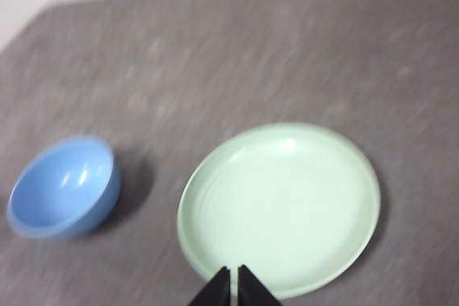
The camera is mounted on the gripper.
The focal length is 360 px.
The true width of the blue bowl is 13.2 centimetres.
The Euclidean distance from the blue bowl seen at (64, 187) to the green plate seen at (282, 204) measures 28.9 centimetres.
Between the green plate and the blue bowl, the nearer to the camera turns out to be the green plate.
